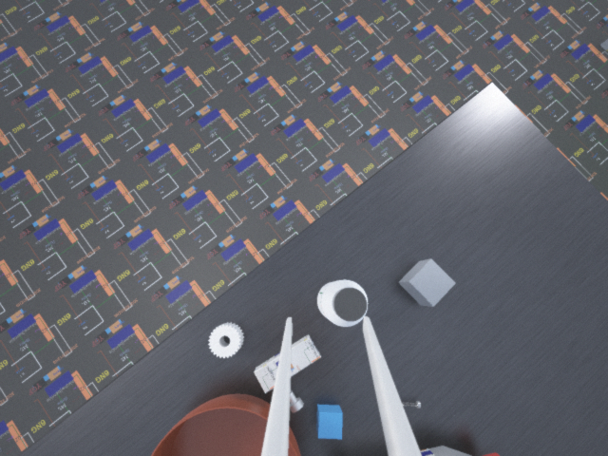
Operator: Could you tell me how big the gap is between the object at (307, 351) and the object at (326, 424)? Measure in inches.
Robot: 1.8
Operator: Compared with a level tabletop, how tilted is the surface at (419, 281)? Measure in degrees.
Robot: 1
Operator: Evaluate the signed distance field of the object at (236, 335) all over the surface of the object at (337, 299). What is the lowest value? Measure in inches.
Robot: 3.6
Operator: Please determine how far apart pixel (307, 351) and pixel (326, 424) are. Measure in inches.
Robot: 2.9
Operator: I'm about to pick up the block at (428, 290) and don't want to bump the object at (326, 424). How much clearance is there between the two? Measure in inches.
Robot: 5.8
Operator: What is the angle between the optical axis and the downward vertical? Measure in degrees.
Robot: 11
